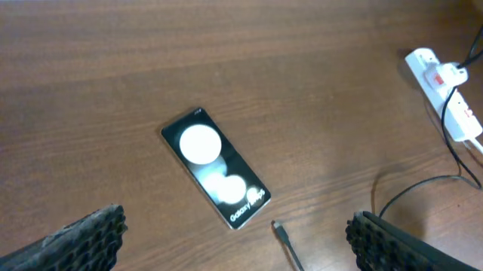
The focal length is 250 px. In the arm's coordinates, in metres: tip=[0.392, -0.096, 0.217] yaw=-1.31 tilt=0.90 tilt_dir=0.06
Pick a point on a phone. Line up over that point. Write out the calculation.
Phone: pixel (238, 195)
Where the gripper would land: (196, 236)
Offset right in the image ≈ 0.051 m
Offset up in the image ≈ 0.052 m
Image right, in the arm's axes = (cos(yaw), sin(yaw)) = (cos(-1.31), sin(-1.31)) = (0.258, -0.966)
Image up, in the arm's axes = (-sin(yaw), cos(yaw)) = (0.966, 0.258)
Move = offset right × image right + offset up × image up = 0.051 × (0.258, -0.966) + 0.052 × (0.966, 0.258) = (0.063, -0.036) m
Target = tip + move = (0.392, -0.096) + (0.063, -0.036) = (0.455, -0.132) m
Distance to move = √(0.063² + (-0.036)²) = 0.073 m
Already lined up (within 0.02 m)? 0.073 ≥ 0.02, so no
